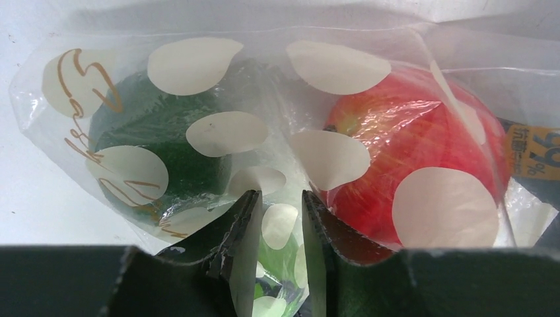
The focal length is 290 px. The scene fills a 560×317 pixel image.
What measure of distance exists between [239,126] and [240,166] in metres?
0.020

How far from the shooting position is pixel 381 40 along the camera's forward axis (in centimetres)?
14.1

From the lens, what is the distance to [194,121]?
0.123 m

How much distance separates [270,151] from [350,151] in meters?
0.039

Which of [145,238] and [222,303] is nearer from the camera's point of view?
[222,303]

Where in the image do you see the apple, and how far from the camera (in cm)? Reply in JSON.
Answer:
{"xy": [409, 152], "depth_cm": 12.9}

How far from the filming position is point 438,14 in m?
0.128

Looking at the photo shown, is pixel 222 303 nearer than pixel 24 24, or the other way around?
pixel 222 303

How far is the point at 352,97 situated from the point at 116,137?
0.351ft

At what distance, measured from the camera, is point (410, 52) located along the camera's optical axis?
14.6 centimetres

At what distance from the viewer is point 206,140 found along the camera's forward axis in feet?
0.417

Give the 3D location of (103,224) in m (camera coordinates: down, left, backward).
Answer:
(0.056, 0.156, -0.250)

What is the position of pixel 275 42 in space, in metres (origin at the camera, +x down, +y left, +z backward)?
(-0.058, 0.003, -0.141)

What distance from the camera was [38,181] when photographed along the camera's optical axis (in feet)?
0.711

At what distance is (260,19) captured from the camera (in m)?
0.134

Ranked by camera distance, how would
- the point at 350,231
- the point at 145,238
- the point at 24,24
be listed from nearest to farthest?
1. the point at 350,231
2. the point at 24,24
3. the point at 145,238

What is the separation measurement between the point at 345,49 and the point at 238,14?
0.054 metres

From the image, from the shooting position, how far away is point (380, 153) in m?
0.129
